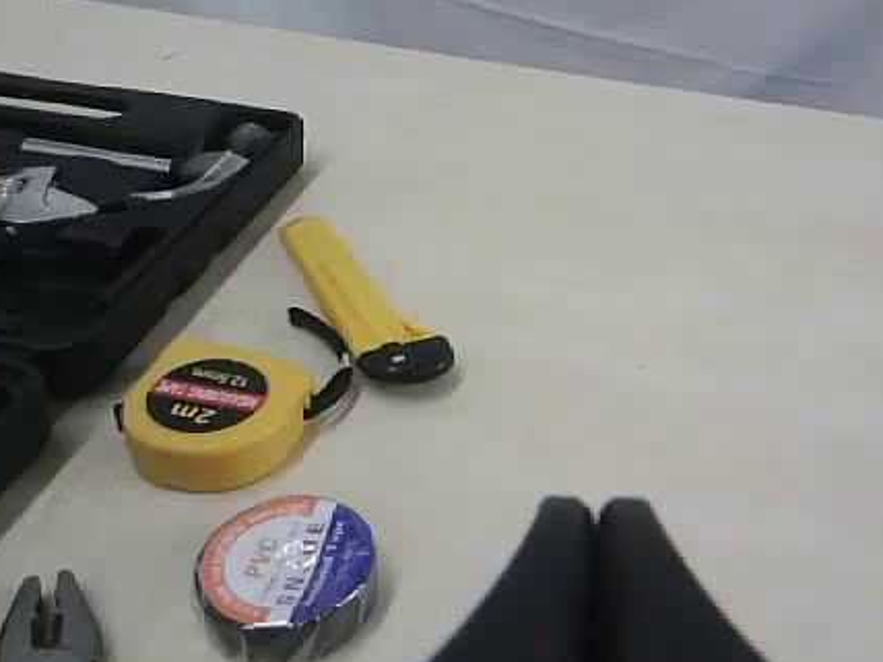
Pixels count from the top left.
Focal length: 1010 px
**Determine the left-right offset of the knife at x=345, y=293 from the fingertips.**
9.2 cm to the left

**Give the along-axis distance from the fingertip plane to the knife at x=345, y=293.**
31.2 cm

